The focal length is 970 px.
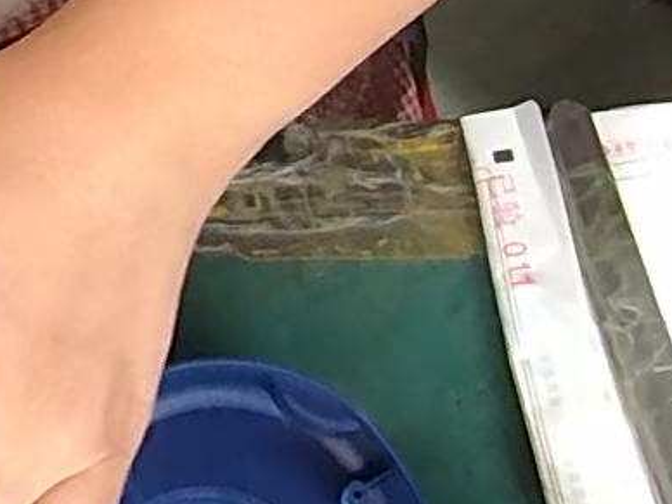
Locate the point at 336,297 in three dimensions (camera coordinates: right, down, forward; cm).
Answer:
(-0.1, 1.2, 29.0)

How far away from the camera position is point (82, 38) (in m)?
0.185

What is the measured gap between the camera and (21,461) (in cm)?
17.3

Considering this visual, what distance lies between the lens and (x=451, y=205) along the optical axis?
0.989 feet

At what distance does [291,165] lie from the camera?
29.3 cm

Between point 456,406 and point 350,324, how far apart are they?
37 mm

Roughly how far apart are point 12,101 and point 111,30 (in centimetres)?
2.5

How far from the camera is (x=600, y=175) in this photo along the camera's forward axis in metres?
0.303

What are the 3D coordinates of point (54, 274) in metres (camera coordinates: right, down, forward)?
(-0.052, 0.004, 0.175)

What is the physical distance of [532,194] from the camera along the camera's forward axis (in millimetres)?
292

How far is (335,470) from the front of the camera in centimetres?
24.2

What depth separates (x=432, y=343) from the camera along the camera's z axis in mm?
291

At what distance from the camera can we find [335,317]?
0.945 feet

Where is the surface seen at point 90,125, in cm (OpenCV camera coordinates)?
(-4.7, -2.4, 18.0)
